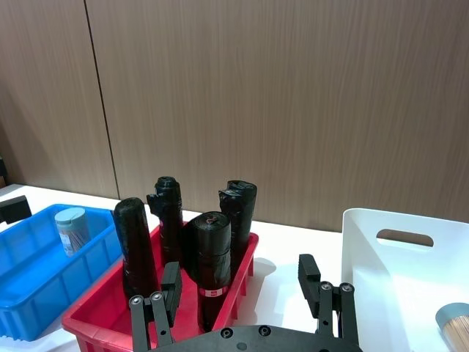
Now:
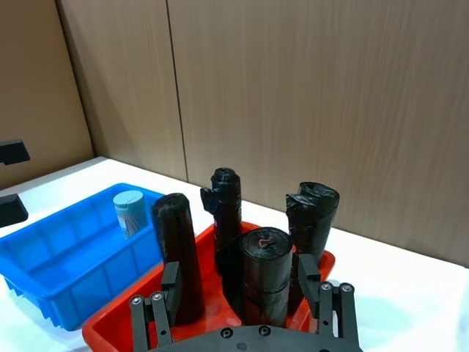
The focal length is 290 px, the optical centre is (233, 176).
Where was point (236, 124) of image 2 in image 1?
[164, 142]
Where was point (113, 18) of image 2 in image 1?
[31, 45]
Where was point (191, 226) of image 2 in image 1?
[146, 224]
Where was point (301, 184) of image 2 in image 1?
[228, 182]
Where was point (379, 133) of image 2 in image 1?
[279, 142]
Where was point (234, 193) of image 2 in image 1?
[176, 195]
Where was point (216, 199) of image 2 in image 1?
[161, 202]
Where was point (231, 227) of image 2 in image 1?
[174, 225]
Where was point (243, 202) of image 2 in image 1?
hidden
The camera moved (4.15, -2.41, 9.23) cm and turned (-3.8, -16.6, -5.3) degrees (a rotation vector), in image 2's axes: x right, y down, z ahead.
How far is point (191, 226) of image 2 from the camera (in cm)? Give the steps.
Match in image 1: (146, 224)
Lens distortion: small
Without the rotation = (146, 224) rotated by (3.8, 16.6, 5.3) degrees = (230, 199)
Disparity in x = 230 - 191 = 39 px
Pixels from centre = 230 - 233 = -3 px
Depth = (focal length * move right - pixels from centre * move ahead) / disparity = (290 * 4.15 - (-3) * 9.23) / 39 = (1203.5 - (-27.69)) / 39 = 1231.19 / 39 = 31.6 cm
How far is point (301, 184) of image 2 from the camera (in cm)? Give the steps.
Match in image 1: (228, 182)
Lens distortion: small
Without the rotation = (228, 182) rotated by (3.8, 16.6, 5.3) degrees = (314, 166)
Disparity in y = 166 - 184 = -18 px
Pixels from centre = 166 - 176 = -10 px
Depth = (focal length * move down - pixels from centre * move ahead) / disparity = (290 * (-2.41) - (-10) * 9.23) / (-18) = (-698.9 - (-92.3)) / (-18) = -606.6 / (-18) = 33.7 cm
